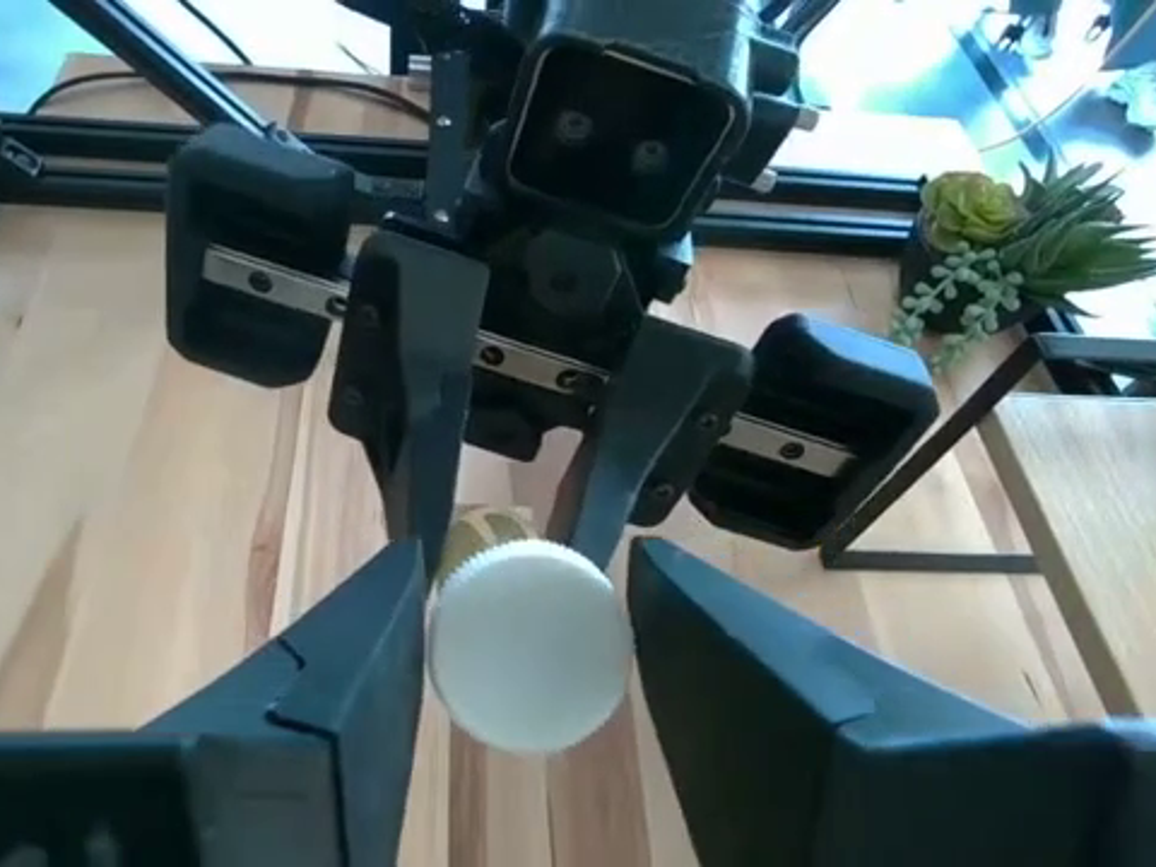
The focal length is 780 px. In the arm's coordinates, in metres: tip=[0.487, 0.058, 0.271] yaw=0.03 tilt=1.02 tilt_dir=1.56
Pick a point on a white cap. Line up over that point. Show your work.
White cap: at (528, 617)
Spot straight below the gripper: (542, 566)
Offset right in the picture ~ -0.003 m
Offset up in the picture ~ -0.009 m
Picture right, in the arm's axes = (cos(yaw), sin(yaw)) = (cos(0.03), sin(0.03)) = (1.000, 0.030)
Picture up, in the arm's axes = (-sin(yaw), cos(yaw)) = (-0.030, 1.000)
Move = offset right * picture right + offset up * picture up = -0.003 * (1.000, 0.030) + (-0.009) * (-0.030, 1.000) = (-0.003, -0.009) m
New position = tip + move = (0.487, 0.058) + (-0.003, -0.009) = (0.484, 0.049) m
Length of the move = sqrt((-0.003)**2 + (-0.009)**2) = 0.009 m
Lined up before the move (within 0.02 m)? 0.009 < 0.02, so yes
